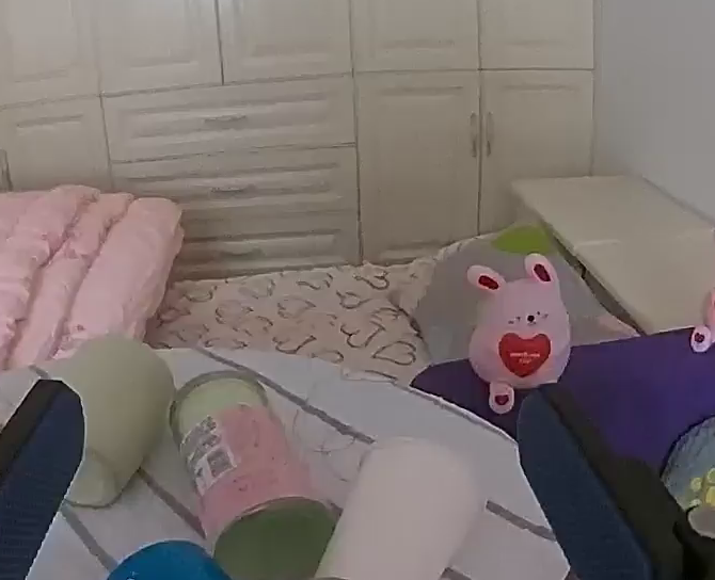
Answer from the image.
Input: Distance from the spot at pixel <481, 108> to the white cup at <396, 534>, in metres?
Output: 1.88
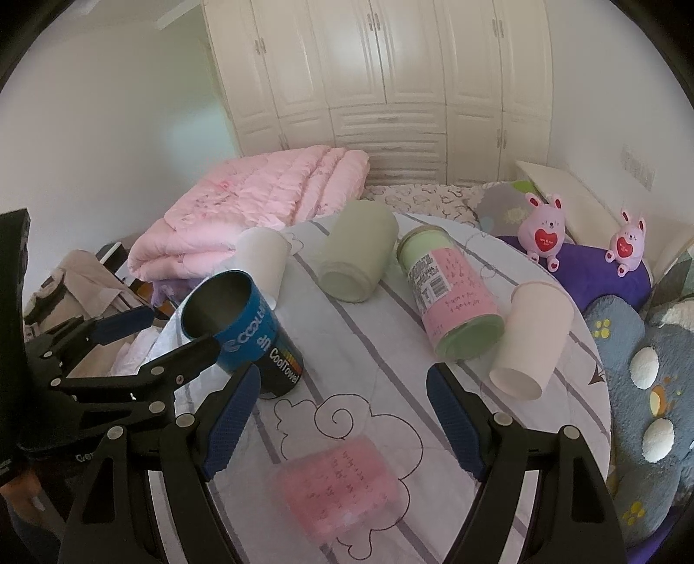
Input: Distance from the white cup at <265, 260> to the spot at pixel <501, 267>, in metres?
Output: 0.29
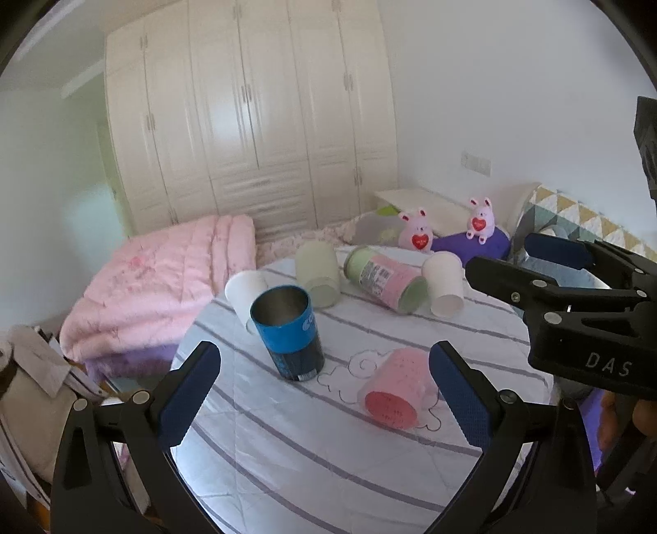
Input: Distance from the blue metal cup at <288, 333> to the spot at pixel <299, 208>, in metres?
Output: 1.92
